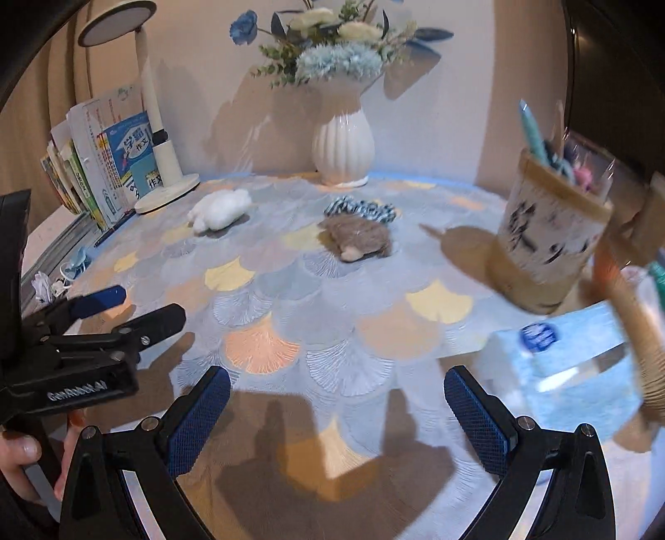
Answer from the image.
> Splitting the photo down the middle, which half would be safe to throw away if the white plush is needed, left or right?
Right.
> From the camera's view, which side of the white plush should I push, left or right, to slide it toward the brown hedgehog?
Left.
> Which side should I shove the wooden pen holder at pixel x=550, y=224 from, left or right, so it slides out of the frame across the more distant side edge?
Right.
